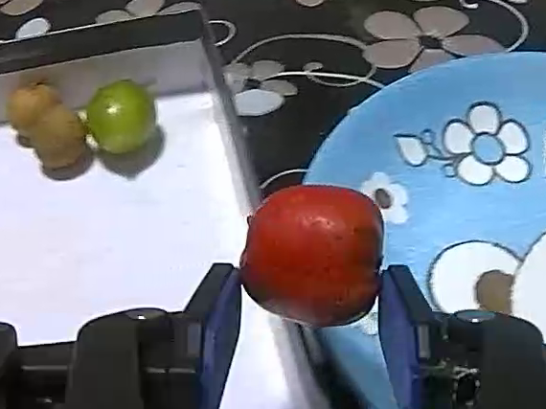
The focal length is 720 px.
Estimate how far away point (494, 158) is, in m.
0.293
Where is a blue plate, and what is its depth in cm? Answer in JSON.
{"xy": [447, 147], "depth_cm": 29.2}
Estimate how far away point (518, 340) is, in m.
0.095
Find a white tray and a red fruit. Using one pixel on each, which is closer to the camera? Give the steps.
White tray: pixel (37, 251), depth ≈ 25.8 cm
Red fruit: pixel (314, 238), depth ≈ 14.7 cm
Comparison: 14.7 < 25.8
Closer: red fruit
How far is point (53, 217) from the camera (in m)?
0.271
